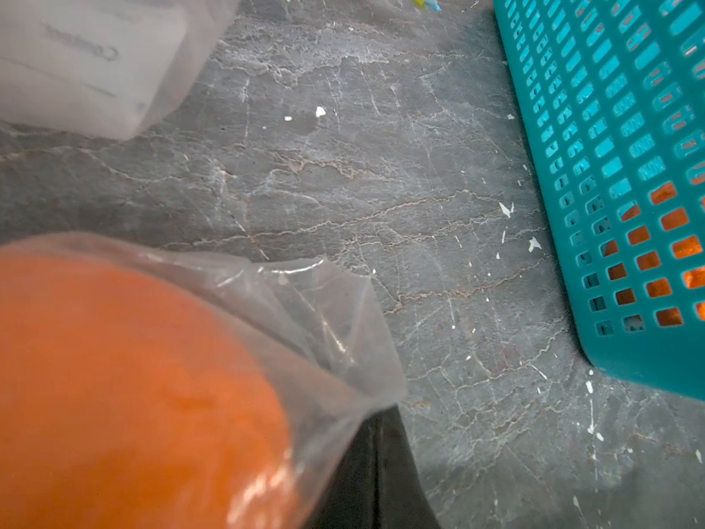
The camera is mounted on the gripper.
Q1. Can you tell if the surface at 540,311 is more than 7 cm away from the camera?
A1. Yes

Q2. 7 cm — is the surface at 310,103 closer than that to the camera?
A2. No

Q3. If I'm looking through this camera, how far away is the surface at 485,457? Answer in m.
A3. 0.113 m

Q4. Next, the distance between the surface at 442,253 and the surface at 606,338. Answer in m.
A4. 0.082 m

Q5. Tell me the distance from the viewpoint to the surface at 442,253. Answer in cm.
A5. 13.5 cm

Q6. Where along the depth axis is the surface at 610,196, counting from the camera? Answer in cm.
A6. 12.4 cm

